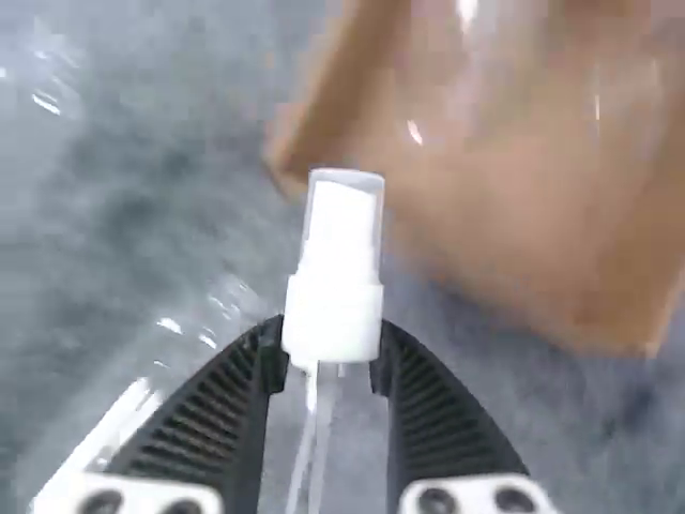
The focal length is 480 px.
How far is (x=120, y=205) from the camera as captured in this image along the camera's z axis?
8.96 inches

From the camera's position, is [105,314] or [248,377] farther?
[105,314]

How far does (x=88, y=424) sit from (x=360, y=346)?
164mm

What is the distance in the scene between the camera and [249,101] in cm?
23.2

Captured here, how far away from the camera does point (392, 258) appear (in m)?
0.22

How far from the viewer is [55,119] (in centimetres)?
23.1

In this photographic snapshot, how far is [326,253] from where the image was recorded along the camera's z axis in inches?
4.59

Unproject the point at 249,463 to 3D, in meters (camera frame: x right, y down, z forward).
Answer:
(-0.019, 0.038, 0.091)

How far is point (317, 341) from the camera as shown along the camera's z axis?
11.4 centimetres

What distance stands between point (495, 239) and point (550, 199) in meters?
0.03

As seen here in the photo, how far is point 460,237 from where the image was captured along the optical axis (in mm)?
235

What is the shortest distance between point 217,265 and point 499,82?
0.17 meters

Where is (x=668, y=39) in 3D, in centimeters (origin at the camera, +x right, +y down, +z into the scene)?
(15.6, -10.8, 23.7)

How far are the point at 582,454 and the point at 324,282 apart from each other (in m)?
0.16

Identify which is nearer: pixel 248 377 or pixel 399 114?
pixel 248 377

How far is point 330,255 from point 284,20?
16.9cm

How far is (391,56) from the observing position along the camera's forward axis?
0.799 ft

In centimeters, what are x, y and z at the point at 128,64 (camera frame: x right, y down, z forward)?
(-10.8, -9.4, 23.4)

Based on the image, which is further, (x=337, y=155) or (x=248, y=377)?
(x=337, y=155)

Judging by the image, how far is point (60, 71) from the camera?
0.23 metres

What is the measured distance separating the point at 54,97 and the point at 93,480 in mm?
218
